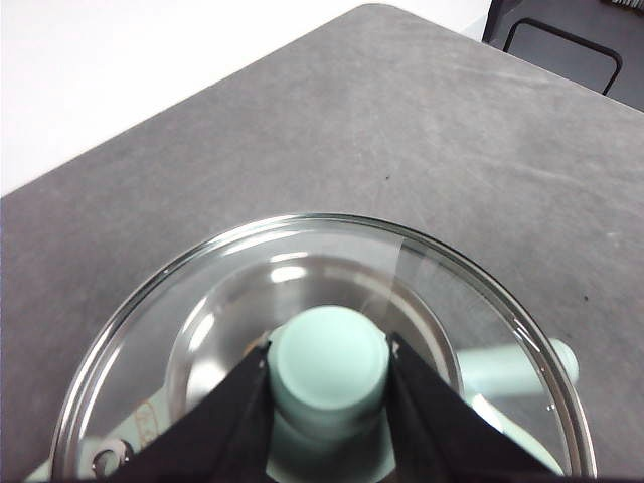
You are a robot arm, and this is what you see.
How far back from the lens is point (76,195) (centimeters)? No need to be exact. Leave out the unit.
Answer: 49
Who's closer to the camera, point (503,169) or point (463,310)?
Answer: point (463,310)
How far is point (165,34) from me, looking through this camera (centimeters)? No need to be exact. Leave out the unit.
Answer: 54
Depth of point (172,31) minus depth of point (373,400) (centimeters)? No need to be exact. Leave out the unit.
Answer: 44
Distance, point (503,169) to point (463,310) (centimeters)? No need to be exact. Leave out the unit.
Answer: 44
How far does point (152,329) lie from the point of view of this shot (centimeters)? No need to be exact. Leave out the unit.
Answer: 16
